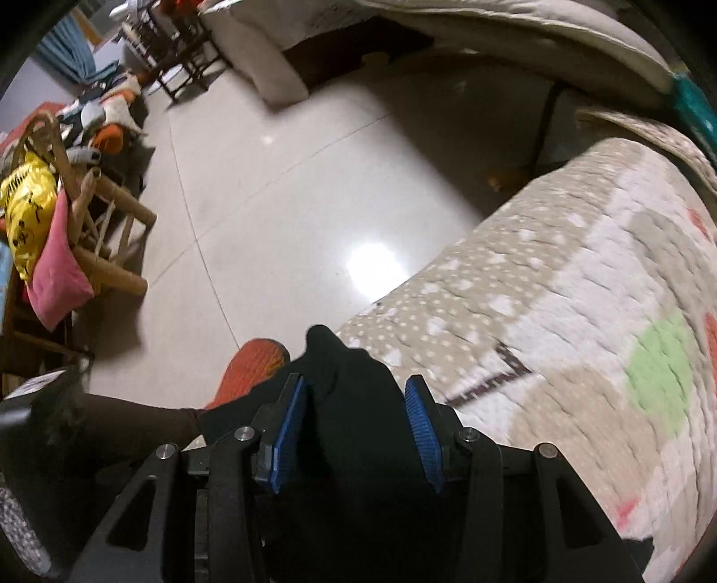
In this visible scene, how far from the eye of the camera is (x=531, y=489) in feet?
0.179

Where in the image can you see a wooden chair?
(108, 251)

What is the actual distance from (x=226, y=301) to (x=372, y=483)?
21.98 inches

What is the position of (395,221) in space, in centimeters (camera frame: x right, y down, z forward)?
(8.4, -17.5, 53.4)

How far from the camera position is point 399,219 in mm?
533

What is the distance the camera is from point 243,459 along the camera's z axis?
0.064 meters

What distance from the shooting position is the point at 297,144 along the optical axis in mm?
645

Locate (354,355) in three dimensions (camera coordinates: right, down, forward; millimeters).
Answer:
(0, 24, 140)

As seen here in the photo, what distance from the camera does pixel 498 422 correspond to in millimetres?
115

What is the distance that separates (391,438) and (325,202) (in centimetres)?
55.6

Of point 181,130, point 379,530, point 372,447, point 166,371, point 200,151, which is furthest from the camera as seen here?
point 181,130

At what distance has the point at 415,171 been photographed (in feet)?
1.818

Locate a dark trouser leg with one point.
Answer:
(121, 426)

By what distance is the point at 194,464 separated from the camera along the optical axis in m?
0.066

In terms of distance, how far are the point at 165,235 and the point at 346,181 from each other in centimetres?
56.6

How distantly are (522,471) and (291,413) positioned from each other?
7.9 cm

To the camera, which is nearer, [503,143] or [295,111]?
[503,143]

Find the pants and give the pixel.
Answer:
(345,372)

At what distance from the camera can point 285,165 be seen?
0.632 meters

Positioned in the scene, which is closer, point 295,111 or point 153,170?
point 295,111
